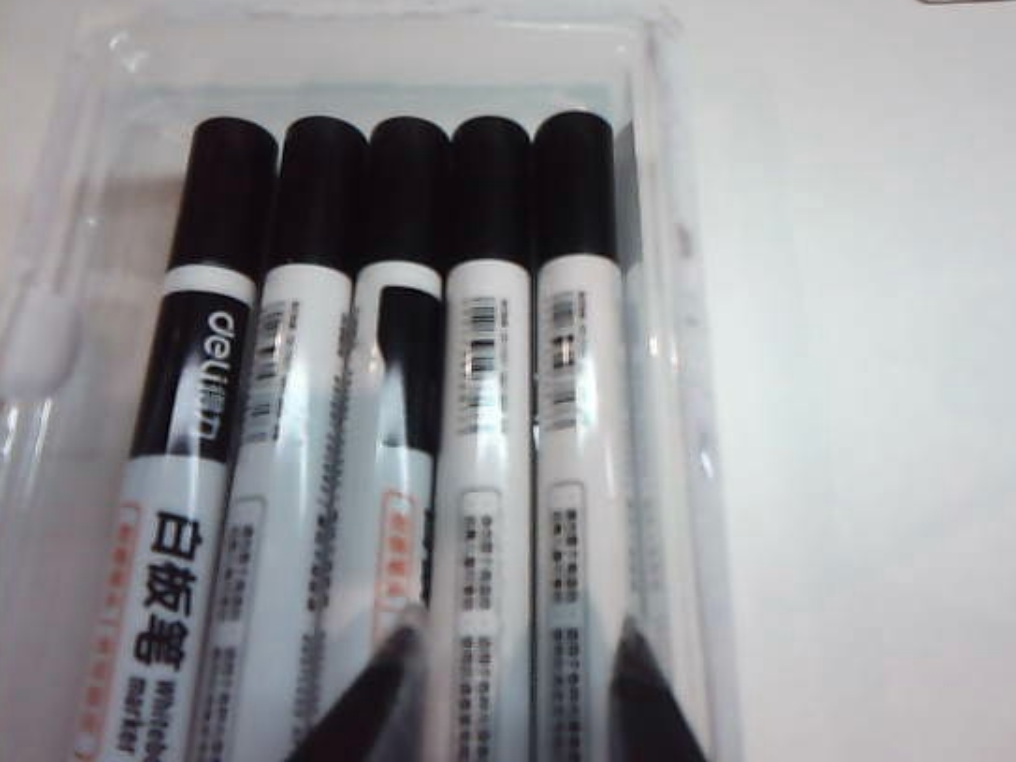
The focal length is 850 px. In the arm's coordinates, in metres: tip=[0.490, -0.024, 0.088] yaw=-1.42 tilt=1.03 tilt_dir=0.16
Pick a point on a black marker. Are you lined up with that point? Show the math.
Black marker: pixel (579, 334)
Going straight down, the gripper lands at: (531, 685)
Error right in the picture ≈ 0.005 m
Error up in the picture ≈ 0.053 m
Picture right, in the arm's axes = (cos(yaw), sin(yaw)) = (cos(-1.42), sin(-1.42)) = (0.150, -0.989)
Picture up, in the arm's axes = (-sin(yaw), cos(yaw)) = (0.989, 0.150)
Move = error right * picture right + error up * picture up = 0.005 * (0.150, -0.989) + 0.053 * (0.989, 0.150) = (0.053, 0.003) m
Goal = tip + move = (0.490, -0.024) + (0.053, 0.003) = (0.543, -0.021) m
Length of the move = sqrt(0.053^2 + 0.003^2) = 0.053 m
Lined up (within 0.02 m)? 0.053 >= 0.02, so no
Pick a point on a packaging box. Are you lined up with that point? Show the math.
Packaging box: pixel (663, 88)
Going straight down, the gripper lands at: (531, 685)
Error right in the picture ≈ 0.020 m
Error up in the picture ≈ 0.121 m
Picture right, in the arm's axes = (cos(yaw), sin(yaw)) = (cos(-1.42), sin(-1.42)) = (0.150, -0.989)
Picture up, in the arm's axes = (-sin(yaw), cos(yaw)) = (0.989, 0.150)
Move = error right * picture right + error up * picture up = 0.020 * (0.150, -0.989) + 0.121 * (0.989, 0.150) = (0.123, -0.002) m
Goal = tip + move = (0.490, -0.024) + (0.123, -0.002) = (0.613, -0.026) m
Length of the move = sqrt(0.123^2 + (-0.002)^2) = 0.123 m
Lined up (within 0.02 m)? 0.123 >= 0.02, so no
